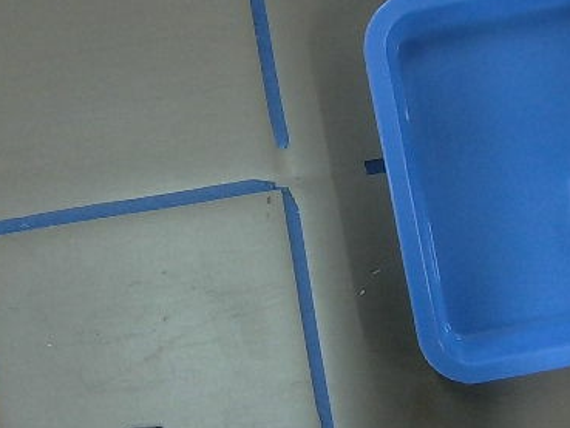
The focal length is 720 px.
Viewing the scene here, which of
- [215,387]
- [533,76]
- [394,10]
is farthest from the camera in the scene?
[215,387]

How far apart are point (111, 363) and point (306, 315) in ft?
0.474

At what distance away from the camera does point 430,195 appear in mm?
504

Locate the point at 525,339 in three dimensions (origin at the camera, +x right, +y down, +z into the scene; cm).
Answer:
(16.9, 8.8, 49.9)

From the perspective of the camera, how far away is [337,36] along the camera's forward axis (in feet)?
1.629

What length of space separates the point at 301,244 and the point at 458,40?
7.15 inches

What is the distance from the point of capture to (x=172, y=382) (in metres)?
0.531

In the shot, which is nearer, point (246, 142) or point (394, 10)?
point (394, 10)

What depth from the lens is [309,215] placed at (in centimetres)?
51.2

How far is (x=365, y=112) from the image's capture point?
1.645 ft

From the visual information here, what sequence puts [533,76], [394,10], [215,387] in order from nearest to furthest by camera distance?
[394,10] → [533,76] → [215,387]

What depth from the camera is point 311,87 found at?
502 mm

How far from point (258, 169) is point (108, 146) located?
0.107 meters

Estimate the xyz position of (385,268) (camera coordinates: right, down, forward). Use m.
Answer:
(0.072, 0.039, 0.513)

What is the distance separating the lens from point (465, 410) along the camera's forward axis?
522 mm

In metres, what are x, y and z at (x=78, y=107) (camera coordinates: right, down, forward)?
(-0.145, -0.075, 0.513)

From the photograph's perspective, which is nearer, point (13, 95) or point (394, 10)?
point (394, 10)

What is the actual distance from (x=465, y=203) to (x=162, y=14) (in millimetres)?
251

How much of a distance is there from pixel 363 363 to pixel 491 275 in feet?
0.368

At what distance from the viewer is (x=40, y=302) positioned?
530 millimetres

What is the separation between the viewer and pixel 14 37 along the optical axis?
510mm

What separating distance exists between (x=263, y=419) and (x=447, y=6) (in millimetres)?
319
